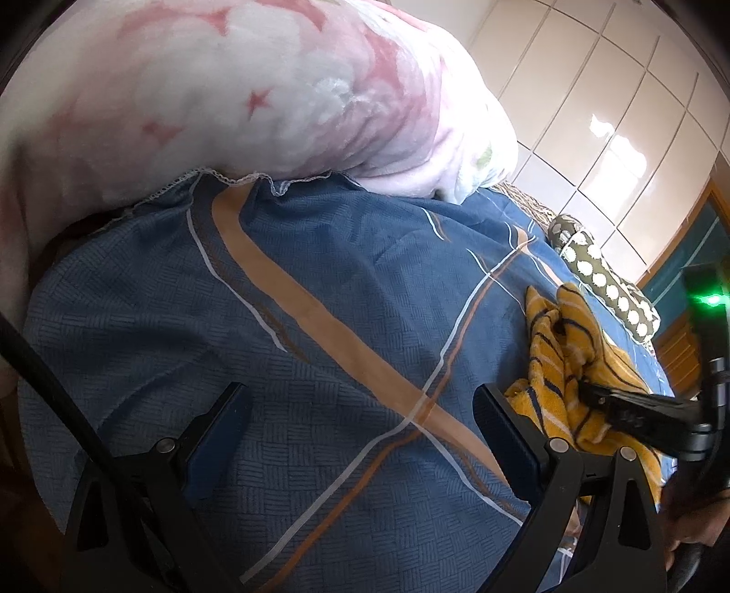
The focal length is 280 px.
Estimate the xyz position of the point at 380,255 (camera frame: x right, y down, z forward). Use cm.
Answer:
(1.5, -4.2, 23.4)

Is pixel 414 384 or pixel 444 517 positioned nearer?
pixel 444 517

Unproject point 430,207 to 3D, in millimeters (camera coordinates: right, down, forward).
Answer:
(84, -123, 331)

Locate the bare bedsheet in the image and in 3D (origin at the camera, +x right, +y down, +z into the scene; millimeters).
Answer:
(320, 282), at (-29, -15, 189)

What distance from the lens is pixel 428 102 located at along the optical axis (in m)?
0.20

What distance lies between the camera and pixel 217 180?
13.8 centimetres

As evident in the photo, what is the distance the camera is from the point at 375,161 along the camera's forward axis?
0.25 m

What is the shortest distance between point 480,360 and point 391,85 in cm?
21.9

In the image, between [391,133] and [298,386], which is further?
[391,133]

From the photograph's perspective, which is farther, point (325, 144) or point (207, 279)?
point (325, 144)

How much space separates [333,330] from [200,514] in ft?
0.41

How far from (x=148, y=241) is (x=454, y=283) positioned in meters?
0.24

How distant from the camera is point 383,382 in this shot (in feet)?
0.52

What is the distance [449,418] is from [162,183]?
212 millimetres

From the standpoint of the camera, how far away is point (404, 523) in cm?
9.8

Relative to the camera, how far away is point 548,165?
1.59 m

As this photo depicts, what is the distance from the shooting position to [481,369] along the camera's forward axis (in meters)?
0.20

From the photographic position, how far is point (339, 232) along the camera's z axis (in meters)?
0.23
